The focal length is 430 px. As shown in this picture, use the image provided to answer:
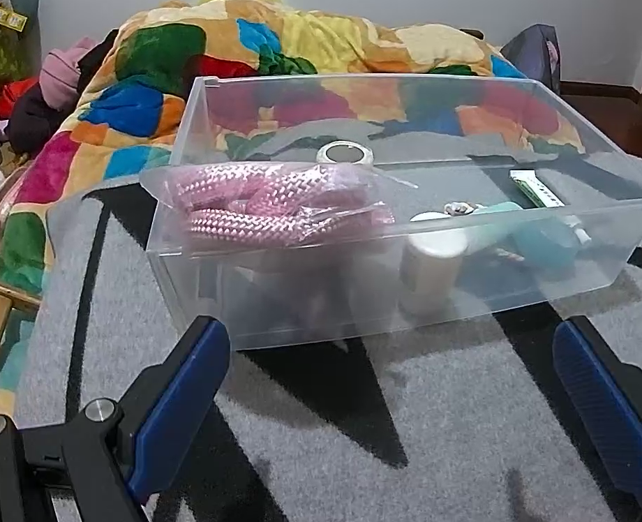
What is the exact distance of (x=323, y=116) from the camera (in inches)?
11.06

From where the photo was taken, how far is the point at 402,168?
314 mm

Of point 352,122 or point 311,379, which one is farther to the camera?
point 352,122

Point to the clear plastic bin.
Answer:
(615, 253)

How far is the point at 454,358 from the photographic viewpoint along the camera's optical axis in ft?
0.651

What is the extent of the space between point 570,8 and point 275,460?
7.238 feet

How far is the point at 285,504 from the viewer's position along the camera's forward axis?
15.1cm

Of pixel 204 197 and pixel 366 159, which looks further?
pixel 366 159

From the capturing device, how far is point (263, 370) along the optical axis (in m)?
0.196

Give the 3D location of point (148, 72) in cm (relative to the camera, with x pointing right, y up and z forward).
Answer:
(-29.0, 28.9, 60.8)

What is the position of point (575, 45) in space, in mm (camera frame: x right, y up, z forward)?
(1260, 1072, 1675)

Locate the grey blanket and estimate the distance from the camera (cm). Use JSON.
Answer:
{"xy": [392, 486], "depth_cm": 15.6}

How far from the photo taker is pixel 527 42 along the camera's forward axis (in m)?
1.463

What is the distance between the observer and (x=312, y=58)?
2.540 ft

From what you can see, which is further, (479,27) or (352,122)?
(479,27)

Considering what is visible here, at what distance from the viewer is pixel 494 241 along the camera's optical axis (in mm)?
170

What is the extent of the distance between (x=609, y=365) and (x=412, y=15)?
1.823 meters

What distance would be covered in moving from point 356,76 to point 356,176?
0.164 m

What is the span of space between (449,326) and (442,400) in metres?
0.044
